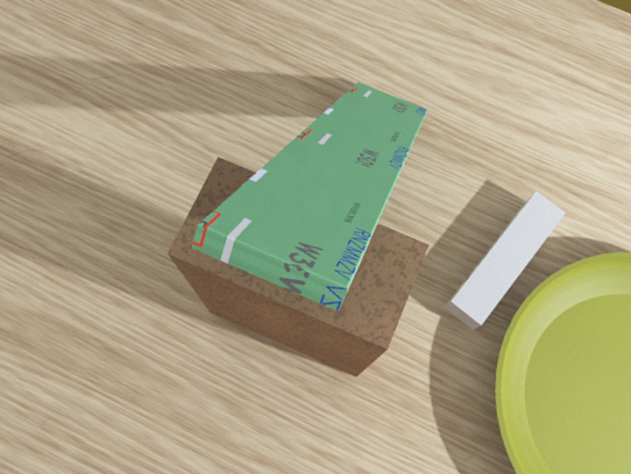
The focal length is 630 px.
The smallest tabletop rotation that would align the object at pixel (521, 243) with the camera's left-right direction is 50°.
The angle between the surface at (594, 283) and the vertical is 61°.
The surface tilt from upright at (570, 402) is 90°.
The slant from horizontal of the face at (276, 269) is 43°.
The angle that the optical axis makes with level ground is 73°.
